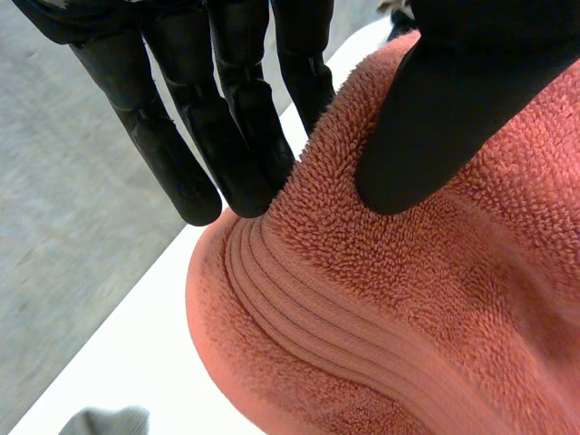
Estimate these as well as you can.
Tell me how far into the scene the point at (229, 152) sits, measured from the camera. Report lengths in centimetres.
12.2 cm
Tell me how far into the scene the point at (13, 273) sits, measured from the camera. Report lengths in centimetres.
46.7 cm
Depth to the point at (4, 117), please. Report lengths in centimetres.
45.2 cm
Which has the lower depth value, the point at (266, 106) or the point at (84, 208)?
the point at (266, 106)
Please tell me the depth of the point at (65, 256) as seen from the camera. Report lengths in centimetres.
50.6 cm
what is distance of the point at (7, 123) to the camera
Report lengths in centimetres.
45.4 cm
